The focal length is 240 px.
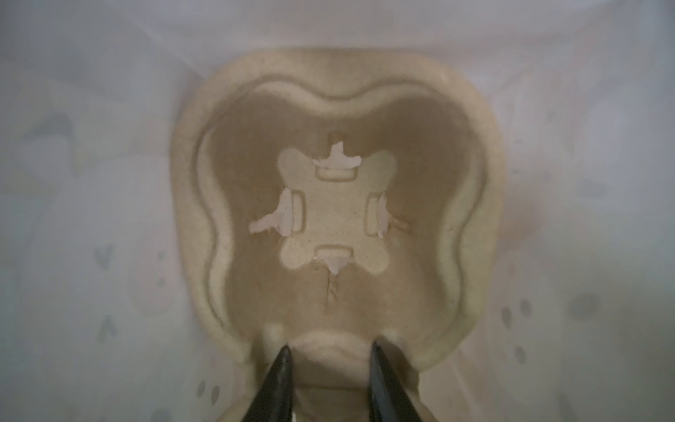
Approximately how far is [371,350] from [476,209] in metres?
0.06

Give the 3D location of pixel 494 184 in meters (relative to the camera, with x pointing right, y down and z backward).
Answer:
(0.046, -0.010, -0.067)

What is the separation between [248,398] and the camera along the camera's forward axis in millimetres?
76

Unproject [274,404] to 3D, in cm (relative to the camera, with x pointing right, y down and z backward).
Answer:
(-1.6, 4.7, -6.5)

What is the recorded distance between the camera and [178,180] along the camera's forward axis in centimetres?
6.6

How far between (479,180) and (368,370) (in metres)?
0.07

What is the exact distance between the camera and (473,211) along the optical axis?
72mm

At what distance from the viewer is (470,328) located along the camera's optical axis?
7.4cm

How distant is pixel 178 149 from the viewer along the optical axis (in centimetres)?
6.5

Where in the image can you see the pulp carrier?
(336, 218)

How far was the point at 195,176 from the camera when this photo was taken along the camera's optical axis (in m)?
0.07

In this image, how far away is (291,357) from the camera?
0.284ft

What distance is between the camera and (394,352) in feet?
0.27
